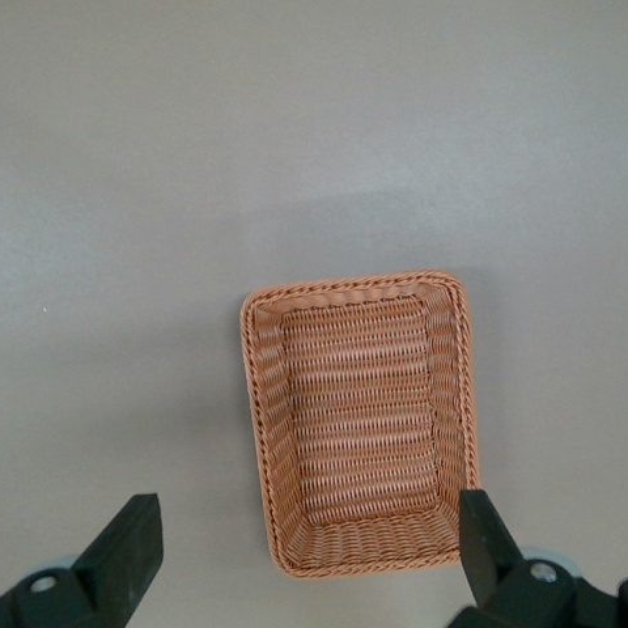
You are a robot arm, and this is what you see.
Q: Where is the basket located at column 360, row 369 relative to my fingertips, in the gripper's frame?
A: Right by 1.3 inches / down by 2.2 inches / forward by 17.2 inches.
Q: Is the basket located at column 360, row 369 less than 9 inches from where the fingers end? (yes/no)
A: No.
